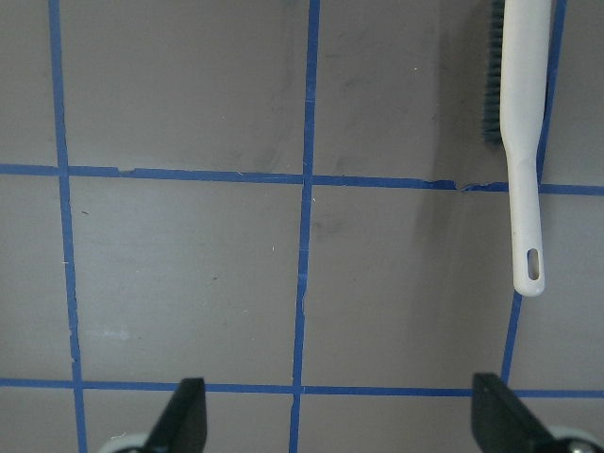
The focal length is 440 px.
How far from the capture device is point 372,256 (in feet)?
1.52

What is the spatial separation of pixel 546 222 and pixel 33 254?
537mm

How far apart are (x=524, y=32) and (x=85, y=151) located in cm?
41.4

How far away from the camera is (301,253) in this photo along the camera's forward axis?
1.511ft

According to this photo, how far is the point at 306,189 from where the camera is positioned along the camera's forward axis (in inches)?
17.52

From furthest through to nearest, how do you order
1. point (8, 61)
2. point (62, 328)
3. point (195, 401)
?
point (62, 328) → point (8, 61) → point (195, 401)

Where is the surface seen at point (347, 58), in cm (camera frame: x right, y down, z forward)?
(4.2, -16.1, 41.8)

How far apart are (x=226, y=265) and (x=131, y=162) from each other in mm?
140

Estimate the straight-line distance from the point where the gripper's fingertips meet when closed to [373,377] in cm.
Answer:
36.1

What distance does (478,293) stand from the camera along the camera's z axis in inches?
18.74

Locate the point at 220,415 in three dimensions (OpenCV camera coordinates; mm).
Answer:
(-95, 216, 503)

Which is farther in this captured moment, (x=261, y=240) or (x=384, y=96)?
(x=261, y=240)

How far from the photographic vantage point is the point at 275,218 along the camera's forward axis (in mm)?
451

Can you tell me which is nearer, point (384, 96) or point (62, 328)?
point (384, 96)

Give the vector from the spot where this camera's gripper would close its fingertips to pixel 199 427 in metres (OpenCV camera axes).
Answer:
(-0.045, 0.005, -0.024)

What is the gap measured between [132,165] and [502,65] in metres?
0.36

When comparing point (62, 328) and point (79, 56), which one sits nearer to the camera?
point (79, 56)

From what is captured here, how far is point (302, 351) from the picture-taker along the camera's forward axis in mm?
486

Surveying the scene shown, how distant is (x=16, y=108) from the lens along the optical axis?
420 mm

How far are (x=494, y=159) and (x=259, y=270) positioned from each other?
0.27 meters

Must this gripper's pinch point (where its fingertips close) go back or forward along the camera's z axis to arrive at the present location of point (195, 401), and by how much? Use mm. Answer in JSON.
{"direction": "back", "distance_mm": 28}

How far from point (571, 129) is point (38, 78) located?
52.3 cm

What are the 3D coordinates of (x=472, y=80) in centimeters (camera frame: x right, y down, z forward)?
(16.4, -14.3, 42.5)

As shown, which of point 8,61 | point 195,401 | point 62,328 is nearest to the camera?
point 195,401

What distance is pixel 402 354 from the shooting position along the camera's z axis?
0.49 metres

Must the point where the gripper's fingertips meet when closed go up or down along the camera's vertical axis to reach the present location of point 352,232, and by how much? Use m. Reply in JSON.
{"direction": "up", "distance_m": 0.053}

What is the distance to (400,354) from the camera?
490 mm
